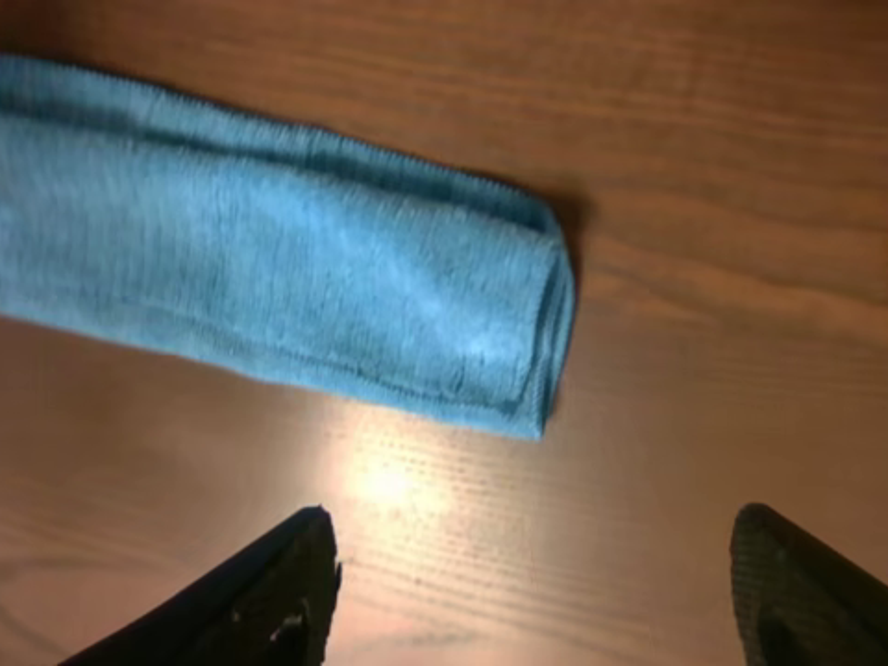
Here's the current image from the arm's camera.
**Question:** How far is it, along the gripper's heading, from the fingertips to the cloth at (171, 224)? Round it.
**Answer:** 20cm

